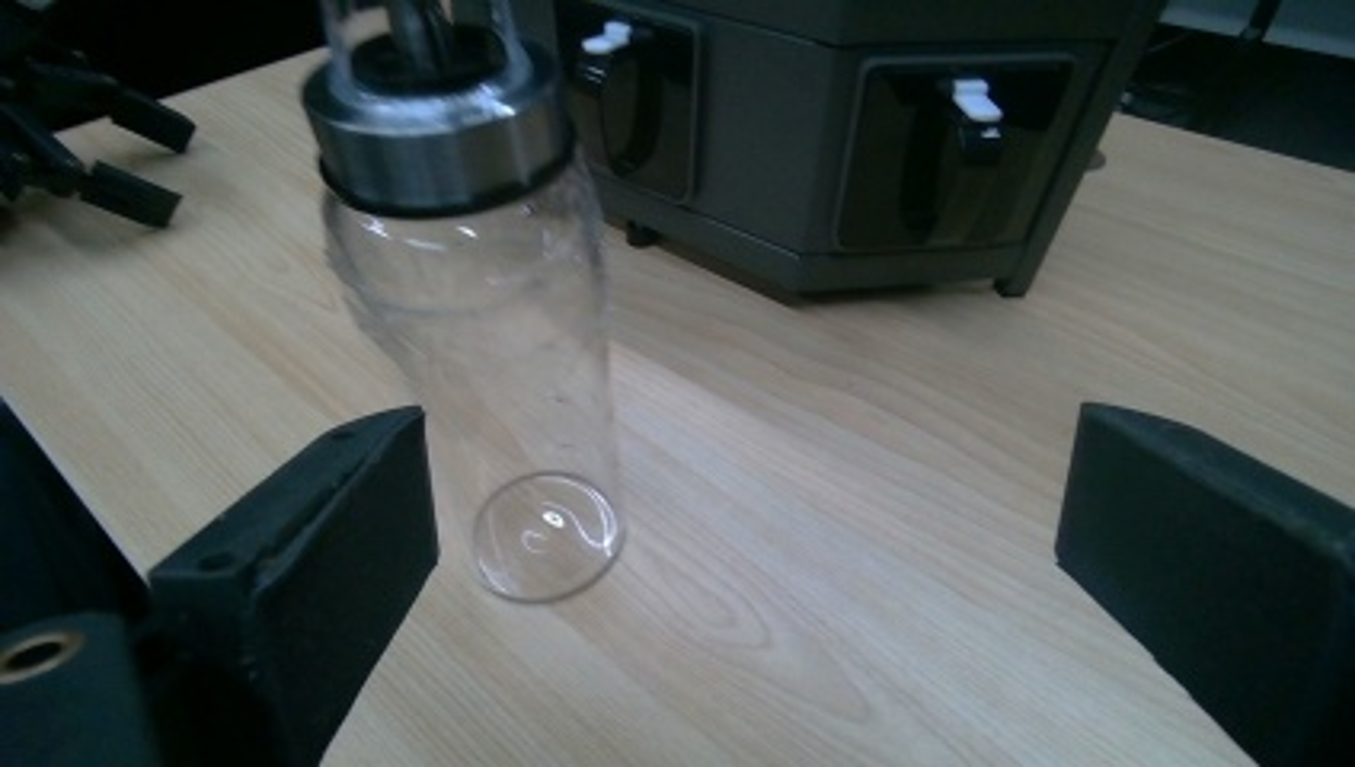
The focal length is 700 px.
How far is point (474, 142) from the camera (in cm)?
12.4
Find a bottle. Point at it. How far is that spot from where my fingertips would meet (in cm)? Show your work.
Where the fingertips would meet: at (731, 423), depth ~ 11.2 cm
Bottle: at (464, 218), depth ~ 13.1 cm
Forward = object depth - fingertip depth = 13.1 - 11.2 = 1.9 cm
Right of the fingertips ~ -4.9 cm
Down from the fingertips ~ -3.8 cm
Total distance = sqrt(forward**2 + right**2 + down**2) = sqrt(1.9**2 + (-4.9)**2 + (-3.8)**2) = 6.5 cm
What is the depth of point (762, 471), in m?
0.27
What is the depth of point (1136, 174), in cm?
43.2
